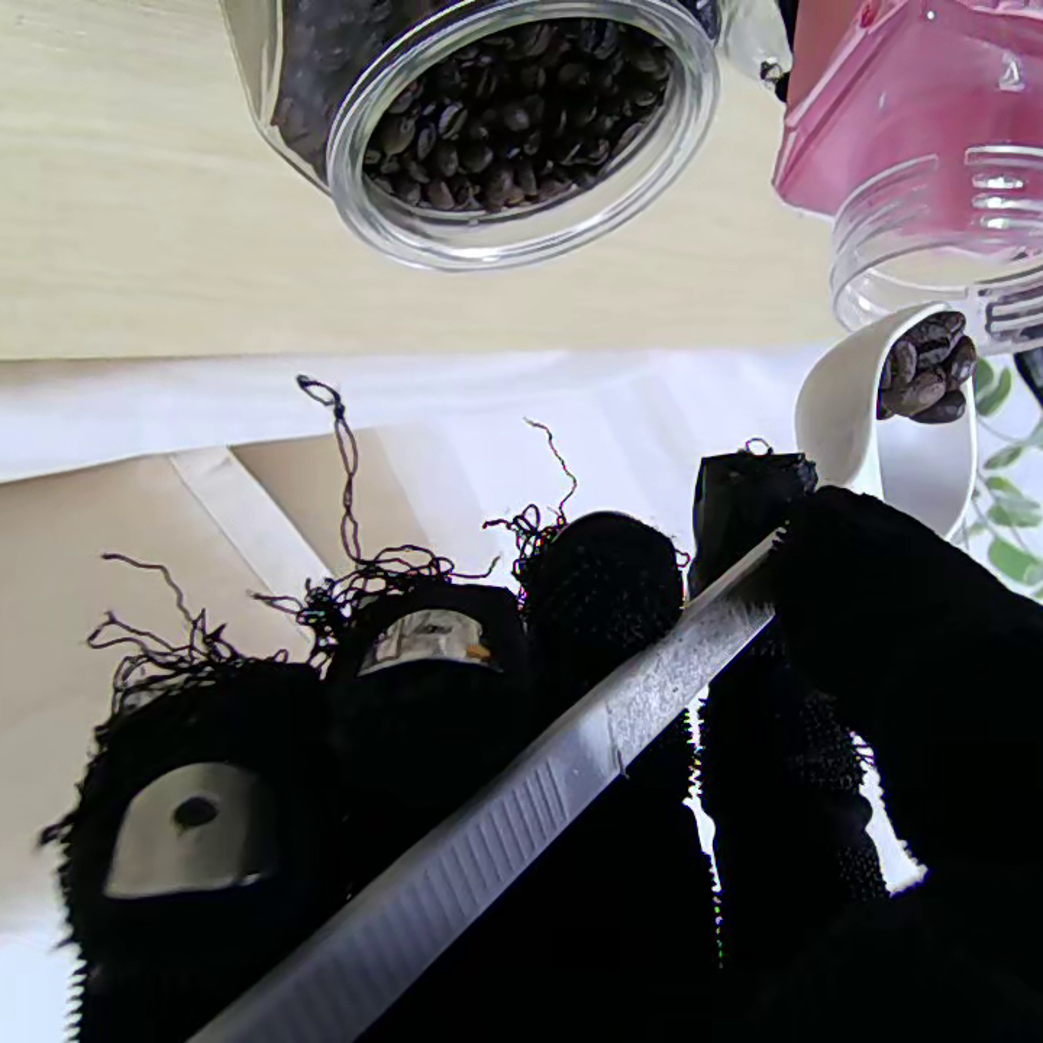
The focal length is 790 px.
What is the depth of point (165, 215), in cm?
36.3
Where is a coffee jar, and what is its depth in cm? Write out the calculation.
Location: (493, 120)
Edge pixels: (262, 135), (703, 135)
Size in pixels = 703 - 262 = 441 px
Actual size ≈ 10.7 cm
Depth = focal length * actual size / size in pixels = 790 * 10.7 / 441 = 19.2 cm
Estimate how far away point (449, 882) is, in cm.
6.3
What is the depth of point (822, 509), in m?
0.10
